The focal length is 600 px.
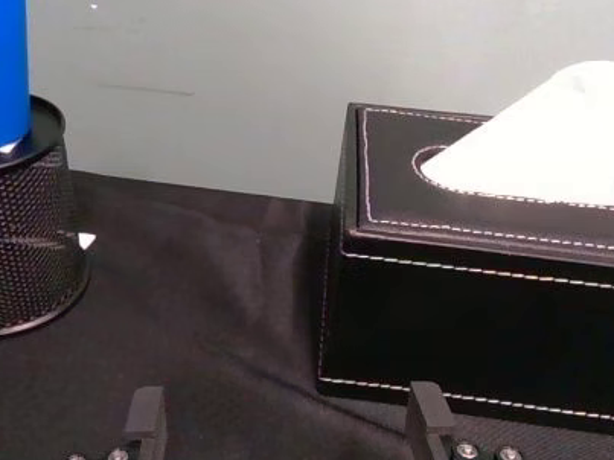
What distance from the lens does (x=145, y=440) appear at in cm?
14.2

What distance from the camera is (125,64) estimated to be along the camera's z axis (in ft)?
2.15

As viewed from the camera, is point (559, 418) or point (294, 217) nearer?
point (559, 418)

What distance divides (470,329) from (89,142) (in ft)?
1.94

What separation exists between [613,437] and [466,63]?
1.398 ft

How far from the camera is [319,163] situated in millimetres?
709

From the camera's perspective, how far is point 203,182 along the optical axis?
741mm

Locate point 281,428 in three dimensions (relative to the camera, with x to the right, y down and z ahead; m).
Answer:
(-0.012, 0.088, 0.268)

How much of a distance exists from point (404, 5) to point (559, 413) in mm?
433

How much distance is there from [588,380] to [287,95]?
0.47m

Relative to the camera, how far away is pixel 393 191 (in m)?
0.26

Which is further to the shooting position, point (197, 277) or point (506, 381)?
point (197, 277)

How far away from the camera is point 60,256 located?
294mm

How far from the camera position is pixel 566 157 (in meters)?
0.27

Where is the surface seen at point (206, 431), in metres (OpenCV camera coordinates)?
(-0.044, 0.088, 0.263)

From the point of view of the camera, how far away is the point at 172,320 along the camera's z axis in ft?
1.03

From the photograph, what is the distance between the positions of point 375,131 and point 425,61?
34.8 cm

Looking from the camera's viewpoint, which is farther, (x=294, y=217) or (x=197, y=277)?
(x=294, y=217)

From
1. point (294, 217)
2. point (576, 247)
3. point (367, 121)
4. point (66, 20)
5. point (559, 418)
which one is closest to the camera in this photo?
point (576, 247)

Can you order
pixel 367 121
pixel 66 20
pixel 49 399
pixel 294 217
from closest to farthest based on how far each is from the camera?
pixel 49 399
pixel 367 121
pixel 294 217
pixel 66 20

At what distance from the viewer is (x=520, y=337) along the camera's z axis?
0.851ft

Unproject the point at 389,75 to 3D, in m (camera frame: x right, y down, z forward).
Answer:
(0.085, -0.163, 0.638)

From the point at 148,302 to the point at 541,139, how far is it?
0.688 feet
